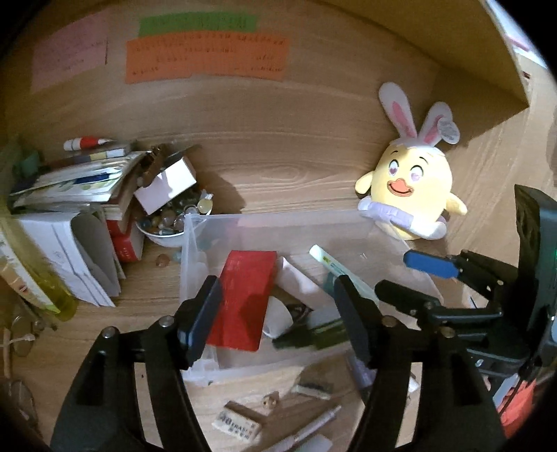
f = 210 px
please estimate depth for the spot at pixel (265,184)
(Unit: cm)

approximately 35.0cm

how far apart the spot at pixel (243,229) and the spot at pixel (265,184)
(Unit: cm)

approximately 13.2cm

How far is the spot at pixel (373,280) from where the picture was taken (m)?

approximately 0.280m

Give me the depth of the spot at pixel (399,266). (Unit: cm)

approximately 24.7cm

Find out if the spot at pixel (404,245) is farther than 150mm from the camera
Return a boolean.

true

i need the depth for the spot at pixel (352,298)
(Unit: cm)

approximately 9.3cm

